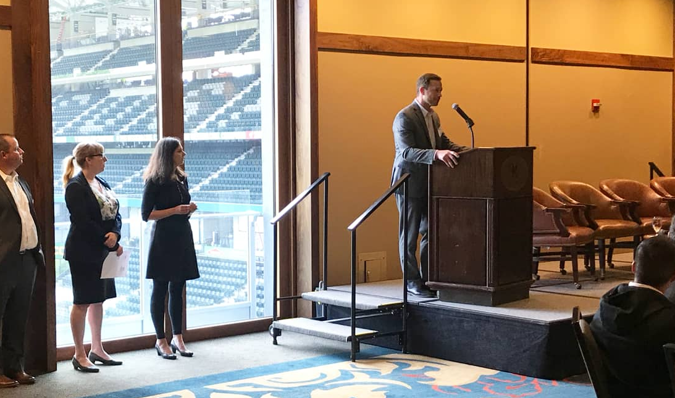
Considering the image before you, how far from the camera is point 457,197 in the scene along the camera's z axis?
5.61 m

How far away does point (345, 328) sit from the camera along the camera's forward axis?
5.76 meters

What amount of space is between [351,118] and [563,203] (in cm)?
171

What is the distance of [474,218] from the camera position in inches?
217

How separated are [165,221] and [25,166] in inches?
35.2

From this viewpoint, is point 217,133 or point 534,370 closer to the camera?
point 534,370

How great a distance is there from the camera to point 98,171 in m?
5.42

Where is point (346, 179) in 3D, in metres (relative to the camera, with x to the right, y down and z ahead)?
(0.07, -0.15, 6.90)

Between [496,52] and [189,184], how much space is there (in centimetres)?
309

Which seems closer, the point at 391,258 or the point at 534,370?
the point at 534,370

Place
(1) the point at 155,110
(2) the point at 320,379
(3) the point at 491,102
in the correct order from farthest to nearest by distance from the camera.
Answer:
(3) the point at 491,102 → (1) the point at 155,110 → (2) the point at 320,379

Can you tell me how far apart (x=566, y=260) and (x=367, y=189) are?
1625 millimetres

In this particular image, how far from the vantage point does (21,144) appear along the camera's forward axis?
5.38 metres

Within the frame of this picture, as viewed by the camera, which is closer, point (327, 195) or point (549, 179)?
point (327, 195)

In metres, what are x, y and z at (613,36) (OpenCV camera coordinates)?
(2.68, -1.58, 8.87)

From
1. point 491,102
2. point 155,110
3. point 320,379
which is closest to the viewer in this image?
point 320,379

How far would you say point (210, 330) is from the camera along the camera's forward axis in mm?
6339

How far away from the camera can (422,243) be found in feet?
19.5

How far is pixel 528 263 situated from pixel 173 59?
2.72m

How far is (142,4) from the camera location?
6045 mm

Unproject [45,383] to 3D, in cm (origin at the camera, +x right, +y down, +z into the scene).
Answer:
(-166, 105, 511)

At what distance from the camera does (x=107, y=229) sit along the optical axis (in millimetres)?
5440

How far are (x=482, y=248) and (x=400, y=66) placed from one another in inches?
87.3
